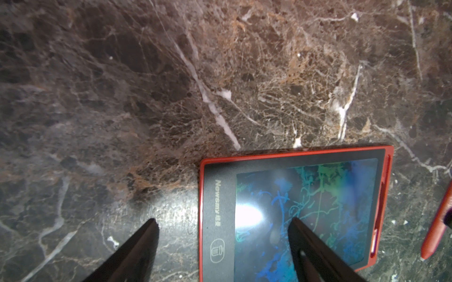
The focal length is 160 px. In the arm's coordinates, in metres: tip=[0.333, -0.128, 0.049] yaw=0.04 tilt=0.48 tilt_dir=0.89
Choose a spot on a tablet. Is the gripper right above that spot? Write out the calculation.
Tablet: pixel (327, 187)
Going straight down, the gripper lands at: (211, 204)
Error right in the image ≈ 0.117 m
Error up in the image ≈ -0.004 m
Image right, in the arm's axes = (cos(yaw), sin(yaw)) = (cos(0.04), sin(0.04)) = (0.999, 0.040)
Image up, in the arm's axes = (-sin(yaw), cos(yaw)) = (-0.040, 0.999)
Move = error right * image right + error up * image up = 0.117 * (0.999, 0.040) + (-0.004) * (-0.040, 0.999) = (0.117, 0.001) m
Target = tip + move = (0.333, -0.128) + (0.117, 0.001) = (0.450, -0.127) m
Distance to move = sqrt(0.117^2 + 0.001^2) = 0.117 m
Lined up (within 0.02 m)? 0.117 >= 0.02, so no
